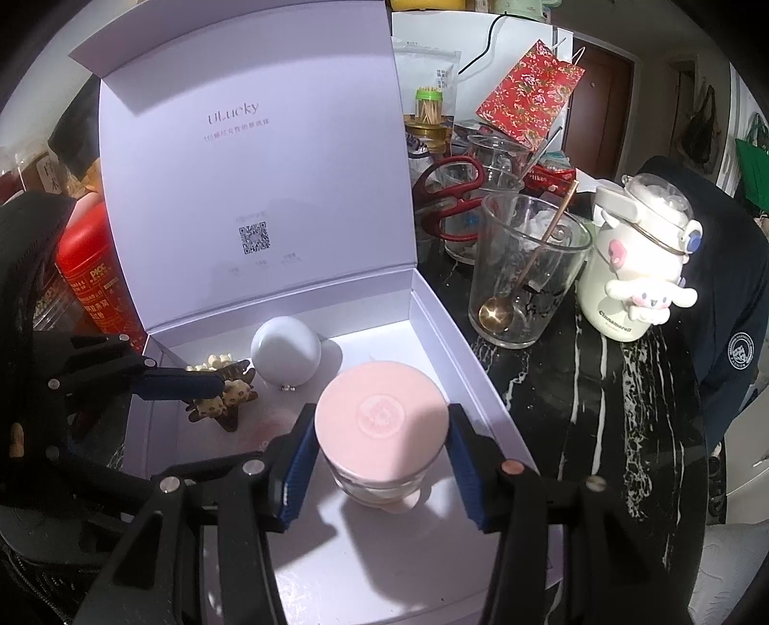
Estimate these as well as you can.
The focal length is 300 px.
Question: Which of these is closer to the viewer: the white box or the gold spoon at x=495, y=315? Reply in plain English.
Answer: Of the white box and the gold spoon at x=495, y=315, nearest the camera position is the white box.

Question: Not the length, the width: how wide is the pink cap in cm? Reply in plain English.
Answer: To fit around the pink cap, the fingers should spread 4.9 cm.

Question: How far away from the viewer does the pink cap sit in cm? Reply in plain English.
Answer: Looking through the camera, the pink cap is about 10.4 cm away.

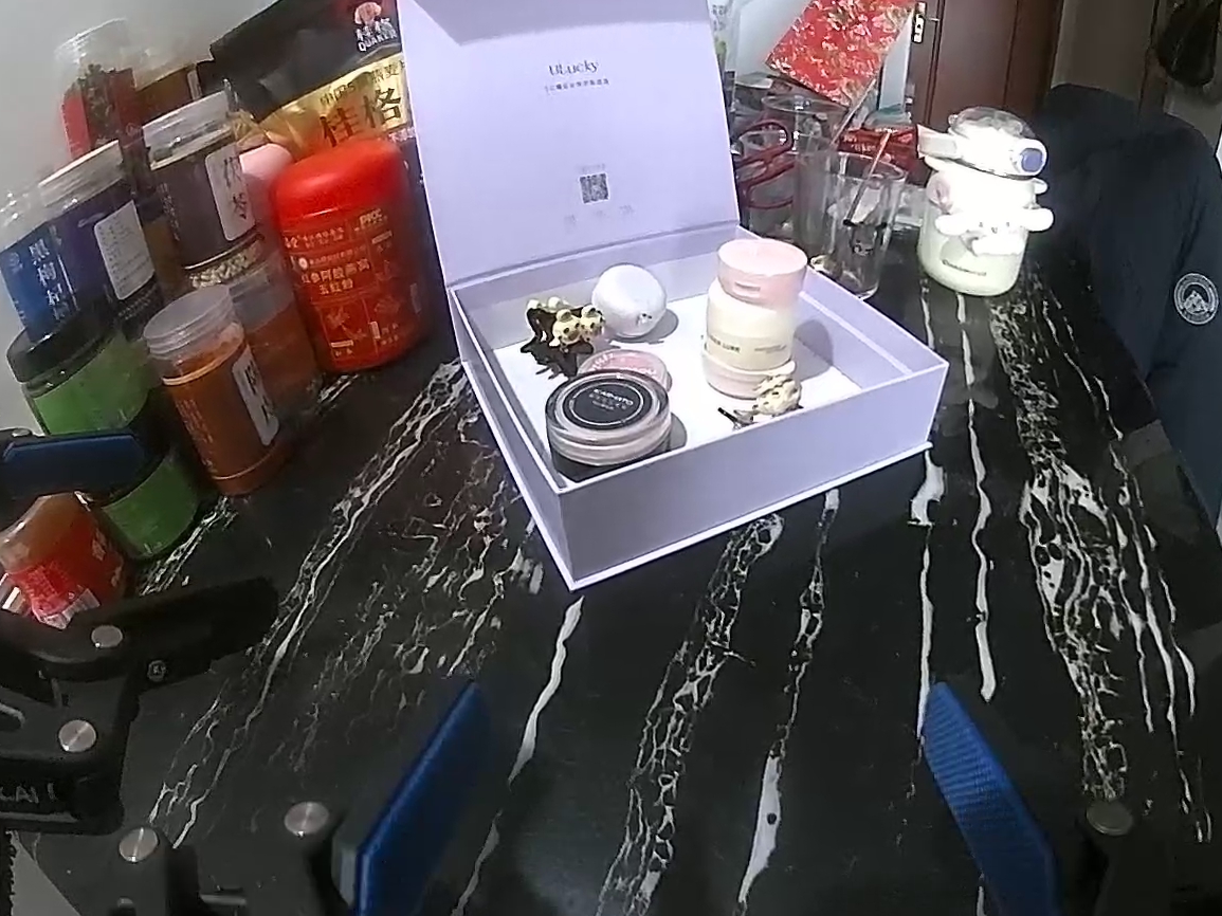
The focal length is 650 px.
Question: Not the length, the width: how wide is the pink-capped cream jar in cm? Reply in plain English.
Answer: To fit around the pink-capped cream jar, the fingers should spread 5.2 cm.

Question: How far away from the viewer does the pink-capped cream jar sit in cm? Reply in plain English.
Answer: Looking through the camera, the pink-capped cream jar is about 34.0 cm away.

